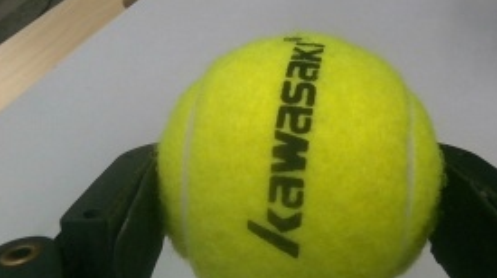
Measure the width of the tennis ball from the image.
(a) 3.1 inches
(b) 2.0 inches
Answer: b
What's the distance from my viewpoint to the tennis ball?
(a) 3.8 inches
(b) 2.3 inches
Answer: b
